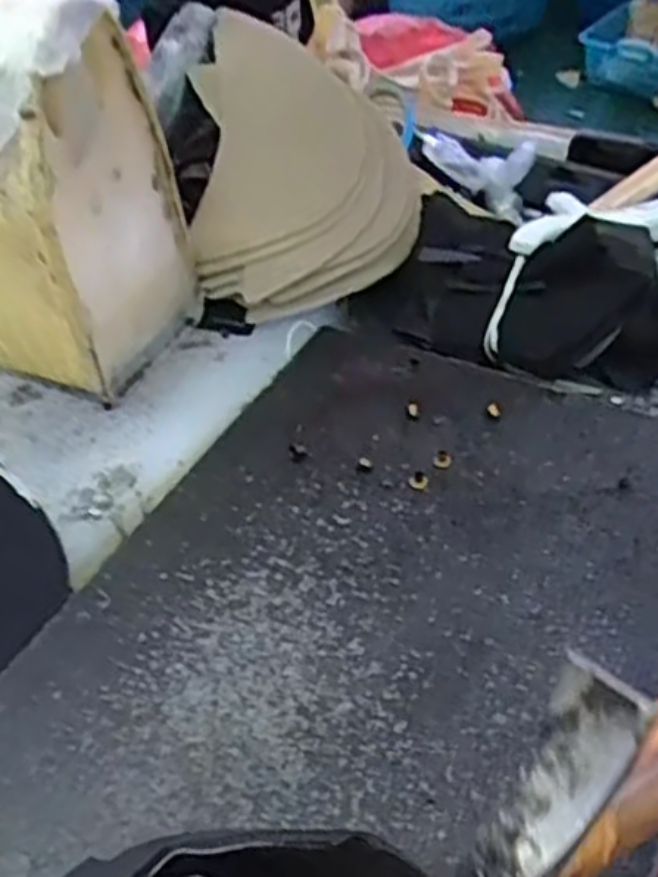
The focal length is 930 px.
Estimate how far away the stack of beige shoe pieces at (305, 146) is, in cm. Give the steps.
Edge pixels: (256, 19), (256, 323)
Actual size ≈ 19.7 cm
Size in pixels = 323 - 19 = 304 px
Distance = focal length · actual size / size in pixels = 930 · 19.7 / 304 = 60.3 cm
